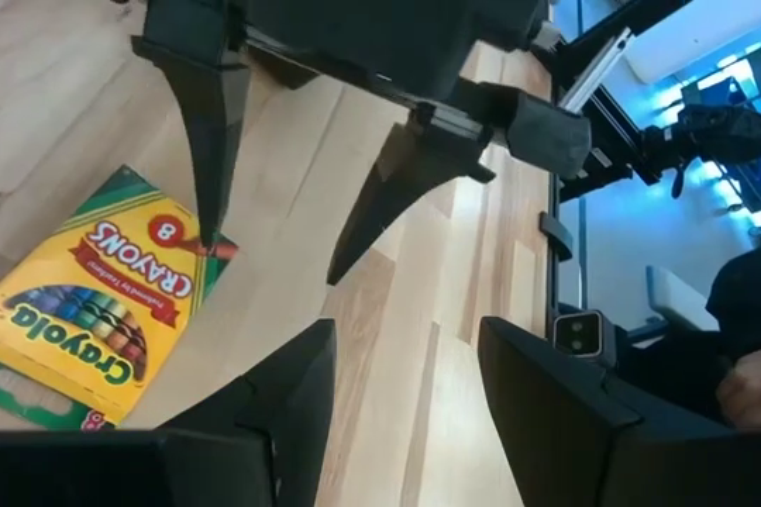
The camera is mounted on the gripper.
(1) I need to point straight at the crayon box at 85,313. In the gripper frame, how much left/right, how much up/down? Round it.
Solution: left by 13 centimeters; down by 3 centimeters
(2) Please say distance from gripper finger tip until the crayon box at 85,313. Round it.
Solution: 16 centimeters
